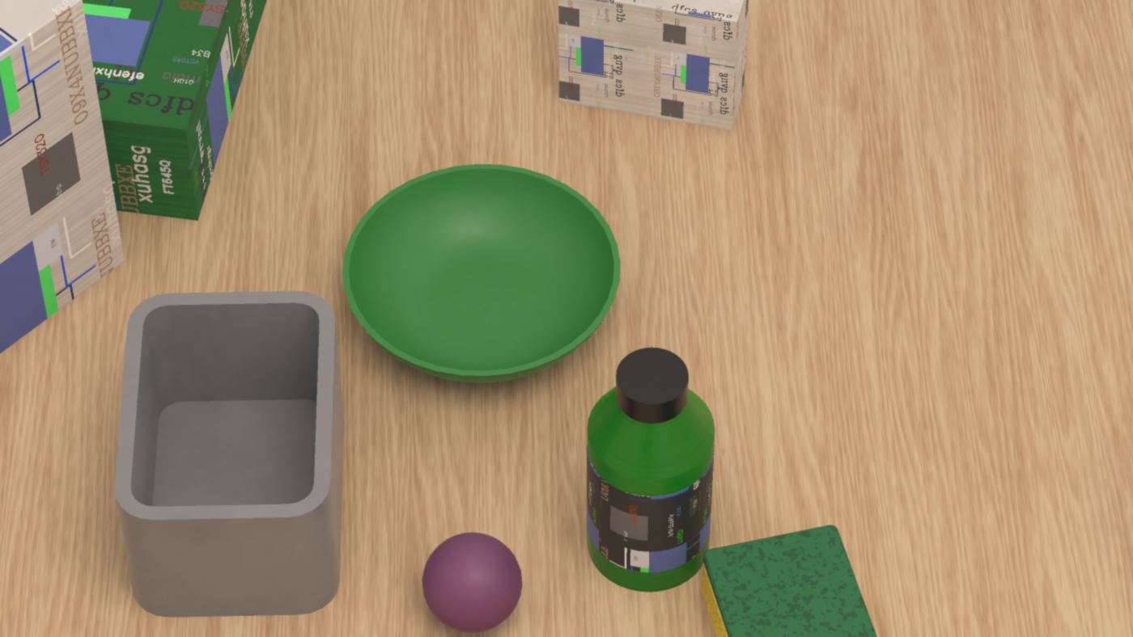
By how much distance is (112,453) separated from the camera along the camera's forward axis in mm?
1514

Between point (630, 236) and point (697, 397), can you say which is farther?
point (630, 236)

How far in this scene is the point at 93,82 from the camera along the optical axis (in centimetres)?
149.0

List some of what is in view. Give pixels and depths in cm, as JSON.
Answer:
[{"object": "bin", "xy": [231, 445], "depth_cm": 151.3}, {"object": "bowl", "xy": [481, 272], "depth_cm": 157.5}]

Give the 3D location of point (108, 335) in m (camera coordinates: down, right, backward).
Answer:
(0.008, -0.211, -1.557)

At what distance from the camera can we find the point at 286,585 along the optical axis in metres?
1.441

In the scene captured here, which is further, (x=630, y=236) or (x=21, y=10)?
(x=630, y=236)

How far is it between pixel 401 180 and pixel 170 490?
210mm

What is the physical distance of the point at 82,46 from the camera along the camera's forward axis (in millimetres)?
1469

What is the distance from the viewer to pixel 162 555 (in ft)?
4.666

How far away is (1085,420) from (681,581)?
205mm

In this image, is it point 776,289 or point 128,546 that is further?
point 776,289

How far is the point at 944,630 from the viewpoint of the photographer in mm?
1451

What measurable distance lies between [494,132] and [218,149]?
13.4 centimetres

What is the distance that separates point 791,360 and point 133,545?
32.0cm

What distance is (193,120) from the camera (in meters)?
1.566

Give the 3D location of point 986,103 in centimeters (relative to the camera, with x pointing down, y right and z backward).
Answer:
(-10.5, 20.5, -164.8)

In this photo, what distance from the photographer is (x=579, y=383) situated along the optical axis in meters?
1.538
